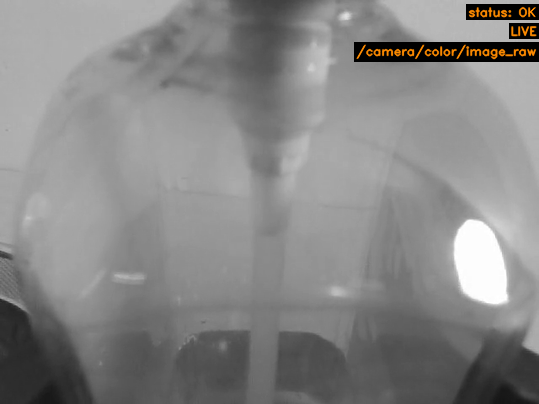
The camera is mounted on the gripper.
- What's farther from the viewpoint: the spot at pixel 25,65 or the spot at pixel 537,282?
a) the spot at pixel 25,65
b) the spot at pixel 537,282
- a
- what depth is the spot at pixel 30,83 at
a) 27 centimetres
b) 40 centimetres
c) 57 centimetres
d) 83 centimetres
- b
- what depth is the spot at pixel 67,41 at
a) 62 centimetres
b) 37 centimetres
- b
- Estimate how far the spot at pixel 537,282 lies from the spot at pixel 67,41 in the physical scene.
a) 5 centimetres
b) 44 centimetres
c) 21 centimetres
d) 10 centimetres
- b
